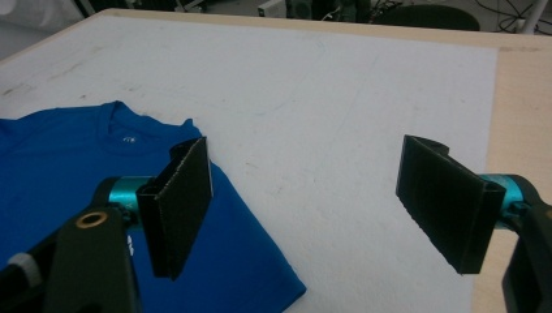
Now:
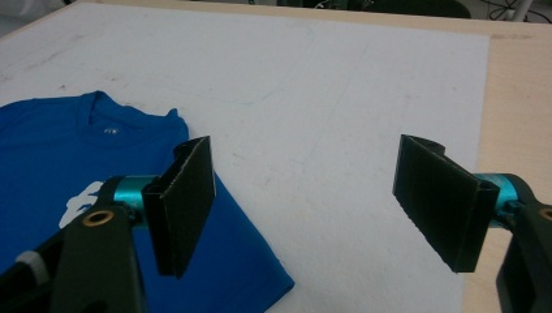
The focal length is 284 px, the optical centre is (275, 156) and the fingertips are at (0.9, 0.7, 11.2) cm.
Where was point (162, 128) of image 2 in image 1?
[177, 137]
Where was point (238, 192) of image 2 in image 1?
[252, 200]
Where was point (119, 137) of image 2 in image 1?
[137, 145]
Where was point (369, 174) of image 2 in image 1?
[378, 183]
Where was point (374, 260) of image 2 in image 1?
[383, 267]
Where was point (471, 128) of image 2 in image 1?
[480, 139]
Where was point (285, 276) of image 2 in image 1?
[297, 282]
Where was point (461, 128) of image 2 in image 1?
[469, 139]
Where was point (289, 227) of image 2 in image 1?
[301, 235]
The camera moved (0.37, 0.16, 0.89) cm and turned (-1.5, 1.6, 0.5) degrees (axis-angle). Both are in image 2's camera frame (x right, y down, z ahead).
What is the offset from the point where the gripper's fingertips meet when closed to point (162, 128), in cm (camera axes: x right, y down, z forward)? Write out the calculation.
Same point in image 1: (177, 137)
Lens distortion: small
Corrected for the turn = (177, 137) rotated by (1.5, -1.6, -0.5) degrees = (168, 130)
Parallax in x = 168 - 162 = 6 px, too small to triangulate
Depth ≈ 28.1 cm
Right of the camera = (x - centre x) × depth / focal length = (162 - 275) × 28.1 / 284 = -11.2 cm
Down from the camera = (y - centre y) × depth / focal length = (128 - 156) × 28.1 / 284 = -2.8 cm
Offset = (right, down, depth) - fingertips = (-11.2, -2.8, 28.1) - (0.9, 0.7, 11.2) = (-12.1, -3.5, 16.9) cm
Between the fingers? no
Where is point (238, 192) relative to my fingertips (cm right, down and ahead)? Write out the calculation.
Same point in image 1: (252, 200)
Lens distortion: small
Corrected for the turn = (252, 200) rotated by (1.5, -1.6, -0.5) degrees = (244, 193)
Parallax in x = 244 - 238 = 6 px, too small to triangulate
Depth ≈ 22.8 cm
Right of the camera = (x - centre x) × depth / focal length = (238 - 275) × 22.8 / 284 = -3.0 cm
Down from the camera = (y - centre y) × depth / focal length = (192 - 156) × 22.8 / 284 = 2.9 cm
Offset = (right, down, depth) - fingertips = (-3.0, 2.9, 22.8) - (0.9, 0.7, 11.2) = (-3.9, 2.2, 11.6) cm
Between the fingers? no
